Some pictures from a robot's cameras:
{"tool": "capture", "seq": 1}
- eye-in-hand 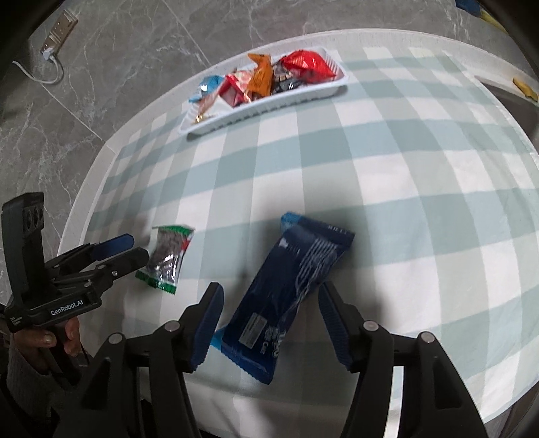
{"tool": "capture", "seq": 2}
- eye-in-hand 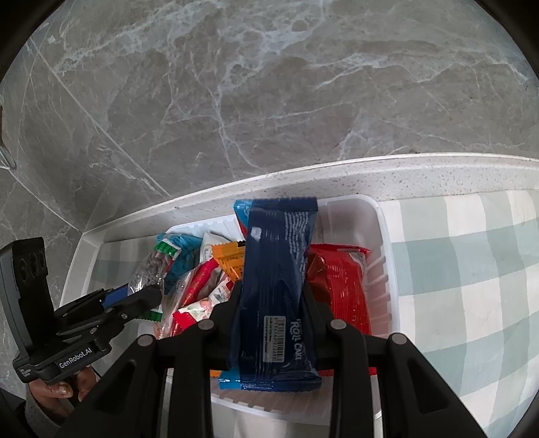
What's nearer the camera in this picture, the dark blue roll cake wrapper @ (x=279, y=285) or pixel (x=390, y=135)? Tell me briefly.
The dark blue roll cake wrapper @ (x=279, y=285), I think.
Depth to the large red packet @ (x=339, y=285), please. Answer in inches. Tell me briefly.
I'd estimate 5.1 inches.
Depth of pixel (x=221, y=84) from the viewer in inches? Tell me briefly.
Somewhere near 4.8 inches.
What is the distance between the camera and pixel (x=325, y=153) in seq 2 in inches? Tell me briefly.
6.9 inches or so.
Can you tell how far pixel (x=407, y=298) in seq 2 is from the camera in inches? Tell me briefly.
That's 5.6 inches.
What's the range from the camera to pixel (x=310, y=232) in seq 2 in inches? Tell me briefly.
Roughly 4.7 inches from the viewpoint.
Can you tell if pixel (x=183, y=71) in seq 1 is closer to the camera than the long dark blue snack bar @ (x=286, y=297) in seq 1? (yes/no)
no
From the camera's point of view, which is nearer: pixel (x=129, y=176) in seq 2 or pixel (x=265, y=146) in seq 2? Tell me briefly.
Pixel (x=265, y=146) in seq 2 is nearer.
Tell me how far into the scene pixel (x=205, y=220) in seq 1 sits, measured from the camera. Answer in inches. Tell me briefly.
Looks like 9.1 inches.
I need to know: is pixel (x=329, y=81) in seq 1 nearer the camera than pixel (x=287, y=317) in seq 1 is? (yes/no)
no
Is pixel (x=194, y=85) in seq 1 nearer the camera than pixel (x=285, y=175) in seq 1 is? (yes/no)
no
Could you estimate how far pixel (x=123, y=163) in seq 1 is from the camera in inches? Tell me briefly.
Maybe 16.8 inches.
